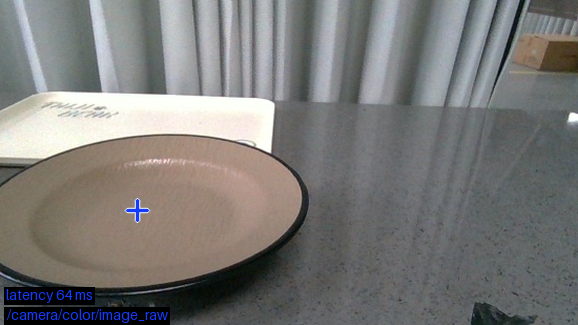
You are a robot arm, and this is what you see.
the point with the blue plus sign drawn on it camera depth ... 33.9 cm
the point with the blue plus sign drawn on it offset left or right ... 10.7 cm to the left
